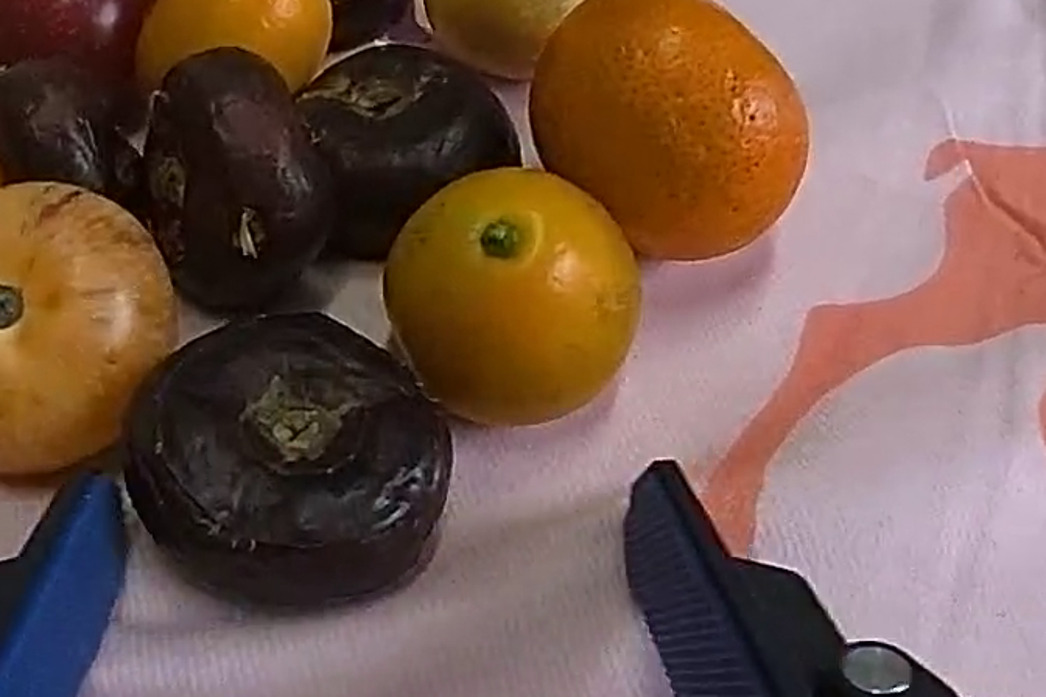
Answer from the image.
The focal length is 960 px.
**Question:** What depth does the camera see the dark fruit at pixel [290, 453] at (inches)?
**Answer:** 4.5 inches

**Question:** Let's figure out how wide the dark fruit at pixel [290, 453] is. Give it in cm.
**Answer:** 4.1 centimeters

